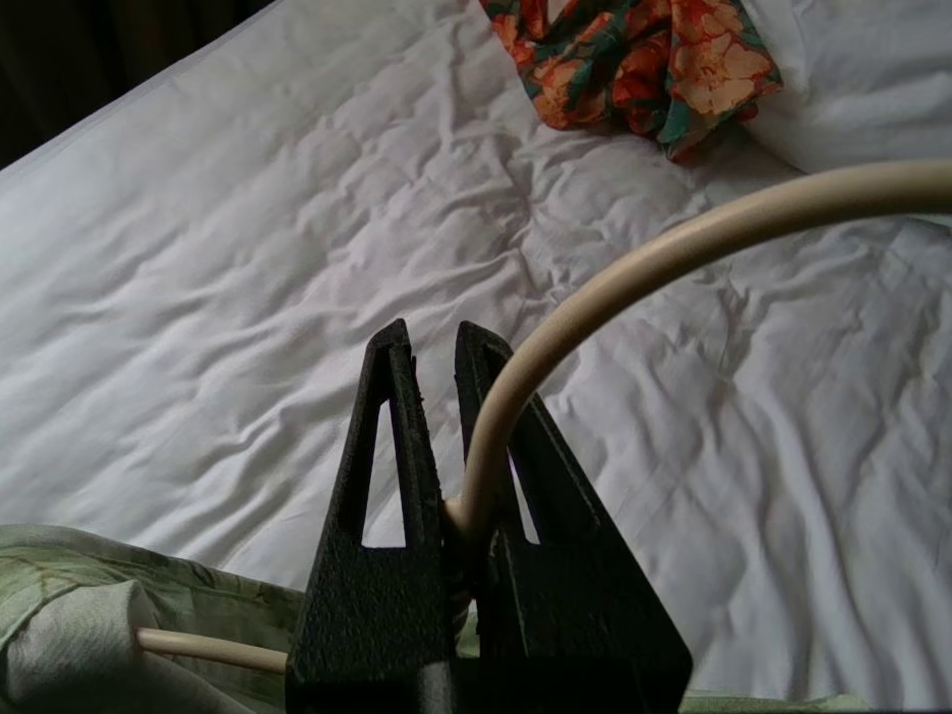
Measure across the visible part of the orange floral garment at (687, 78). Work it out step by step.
True span: about 26.0 cm
Edge pixels: (521, 78), (780, 78)
Span in pixels = 780 - 521 = 259 px
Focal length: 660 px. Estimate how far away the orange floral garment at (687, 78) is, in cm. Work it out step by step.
Depth = focal length * true span / span in pixels = 660 * 26.0 / 259 = 66.3 cm
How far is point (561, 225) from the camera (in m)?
0.66
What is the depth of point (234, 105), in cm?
72.2
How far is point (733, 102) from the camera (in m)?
0.64
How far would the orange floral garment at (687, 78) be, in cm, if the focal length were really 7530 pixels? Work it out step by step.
Depth = focal length * true span / span in pixels = 7530 * 26.0 / 259 = 755.9 cm
